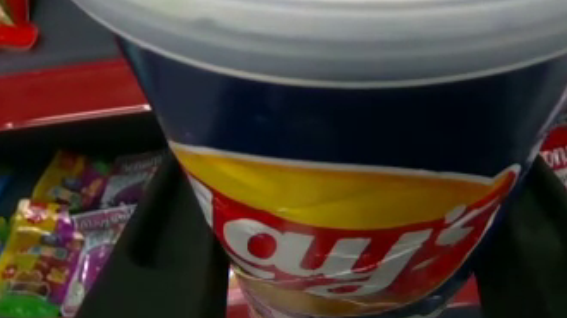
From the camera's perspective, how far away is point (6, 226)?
2.710ft

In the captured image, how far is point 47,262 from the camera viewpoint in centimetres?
76.6

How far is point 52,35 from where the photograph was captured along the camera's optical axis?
0.409 meters

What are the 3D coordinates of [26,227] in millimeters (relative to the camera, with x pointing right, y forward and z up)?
(-359, 803, -96)

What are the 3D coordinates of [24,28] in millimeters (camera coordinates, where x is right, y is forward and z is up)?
(-185, 402, 94)

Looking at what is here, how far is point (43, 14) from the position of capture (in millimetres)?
425

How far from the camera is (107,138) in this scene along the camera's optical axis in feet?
2.869

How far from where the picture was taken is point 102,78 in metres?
0.384

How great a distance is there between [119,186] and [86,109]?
0.457 metres

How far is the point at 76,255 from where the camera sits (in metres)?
0.761

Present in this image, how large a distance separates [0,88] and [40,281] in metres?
0.431

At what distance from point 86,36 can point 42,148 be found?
55.0 cm

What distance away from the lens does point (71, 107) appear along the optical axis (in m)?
0.395

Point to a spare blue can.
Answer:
(353, 128)
